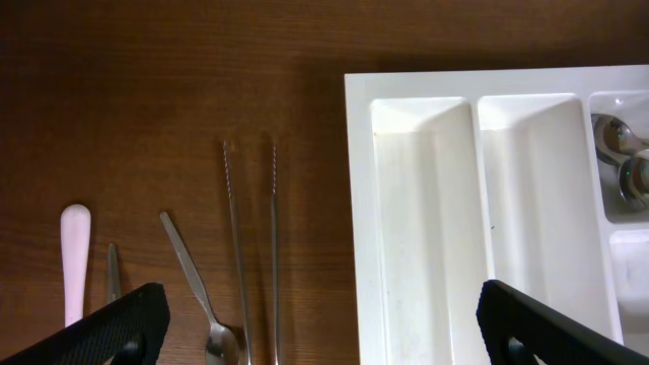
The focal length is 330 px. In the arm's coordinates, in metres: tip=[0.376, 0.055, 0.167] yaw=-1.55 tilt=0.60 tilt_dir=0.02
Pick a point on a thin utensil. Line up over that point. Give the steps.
Thin utensil: at (230, 194)
Spot straight below the gripper: (323, 255)
Error right in the image ≈ -0.077 m
Error up in the image ≈ 0.049 m
Image right, in the arm's axes = (cos(yaw), sin(yaw)) = (cos(-1.55), sin(-1.55)) = (0.021, -1.000)
Image up, in the arm's axes = (-sin(yaw), cos(yaw)) = (1.000, 0.021)
Move = error right × image right + error up × image up = -0.077 × (0.021, -1.000) + 0.049 × (1.000, 0.021) = (0.047, 0.078) m
Goal = tip + move = (0.376, 0.055) + (0.047, 0.078) = (0.423, 0.133) m
Length of the move = √(0.047² + 0.078²) = 0.091 m
Lined up already (within 0.02 m)? 0.091 ≥ 0.02, so no
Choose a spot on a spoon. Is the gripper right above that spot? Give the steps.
Spoon: at (219, 341)
Spot straight below the gripper: (323, 255)
Error right in the image ≈ -0.080 m
Error up in the image ≈ -0.067 m
Image right, in the arm's axes = (cos(yaw), sin(yaw)) = (cos(-1.55), sin(-1.55)) = (0.021, -1.000)
Image up, in the arm's axes = (-sin(yaw), cos(yaw)) = (1.000, 0.021)
Move = error right × image right + error up × image up = -0.080 × (0.021, -1.000) + (-0.067) × (1.000, 0.021) = (-0.069, 0.079) m
Goal = tip + move = (0.376, 0.055) + (-0.069, 0.079) = (0.307, 0.134) m
Length of the move = √((-0.069)² + 0.079²) = 0.105 m
Lined up (within 0.02 m)? 0.105 ≥ 0.02, so no
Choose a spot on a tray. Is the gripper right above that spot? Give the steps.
Tray: at (485, 201)
Spot straight below the gripper: (323, 255)
Error right in the image ≈ 0.112 m
Error up in the image ≈ 0.042 m
Image right, in the arm's axes = (cos(yaw), sin(yaw)) = (cos(-1.55), sin(-1.55)) = (0.021, -1.000)
Image up, in the arm's axes = (-sin(yaw), cos(yaw)) = (1.000, 0.021)
Move = error right × image right + error up × image up = 0.112 × (0.021, -1.000) + 0.042 × (1.000, 0.021) = (0.044, -0.111) m
Goal = tip + move = (0.376, 0.055) + (0.044, -0.111) = (0.420, -0.056) m
Length of the move = √(0.044² + (-0.111)²) = 0.119 m
Lined up (within 0.02 m)? 0.119 ≥ 0.02, so no
